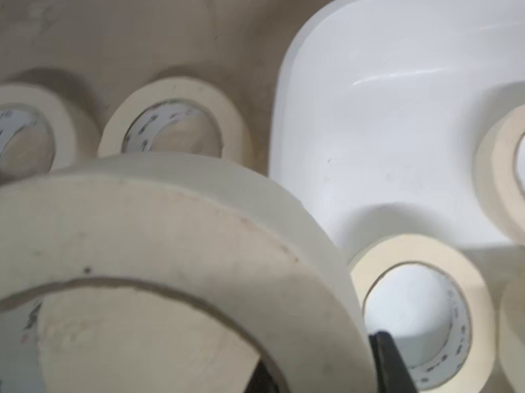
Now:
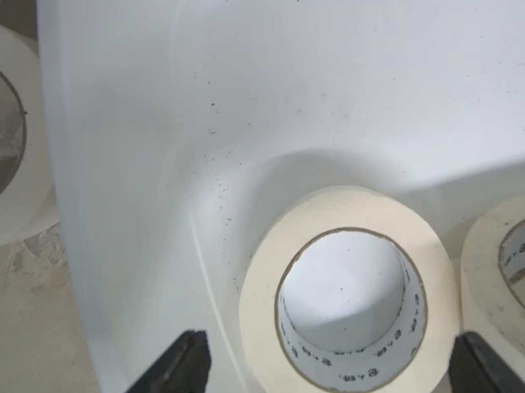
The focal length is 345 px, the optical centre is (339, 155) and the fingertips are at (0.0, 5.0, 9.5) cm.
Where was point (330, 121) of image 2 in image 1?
[411, 188]
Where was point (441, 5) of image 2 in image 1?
[499, 123]
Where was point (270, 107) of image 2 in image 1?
[370, 169]
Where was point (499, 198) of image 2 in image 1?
out of view
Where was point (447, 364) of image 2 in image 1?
[485, 381]
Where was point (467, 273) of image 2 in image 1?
[505, 311]
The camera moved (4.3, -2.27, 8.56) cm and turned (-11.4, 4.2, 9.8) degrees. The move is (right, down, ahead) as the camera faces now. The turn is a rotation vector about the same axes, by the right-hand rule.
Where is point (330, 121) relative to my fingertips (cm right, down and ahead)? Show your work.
Same point in image 1: (411, 188)
Lens distortion: small
Corrected for the turn = (411, 188) rotated by (11.4, -4.2, -9.8) degrees = (384, 109)
Disparity in x = 384 - 330 = 54 px
Pixels from centre = 384 - 339 = 45 px
Depth = (focal length * move right - pixels from centre * move ahead) / disparity = (345 * 4.3 - 45 * 8.56) / 54 = (1483.5 - 385.2) / 54 = 1098.3 / 54 = 20.3 cm
Right of the camera = (x - centre x) * depth / focal length = (330 - 339) * 20.3 / 345 = -0.5 cm
Down from the camera = (y - centre y) * depth / focal length = (121 - 155) * 20.3 / 345 = -2.0 cm
Offset = (right, down, depth) - fingertips = (-0.5, -2.0, 20.3) - (0.0, 5.0, 9.5) = (-0.5, -7.0, 10.8) cm
Between the fingers? no
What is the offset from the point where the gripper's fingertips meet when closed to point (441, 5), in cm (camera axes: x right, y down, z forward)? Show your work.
Same point in image 1: (499, 123)
Lens distortion: small, but non-square pixels can throw off triangulation
Depth by eye ≈ 21.5 cm
Right of the camera ≈ 6.4 cm
Down from the camera ≈ -8.8 cm
Offset = (right, down, depth) - fingertips = (6.4, -8.8, 21.5) - (0.0, 5.0, 9.5) = (6.4, -13.8, 12.0) cm
Between the fingers? no
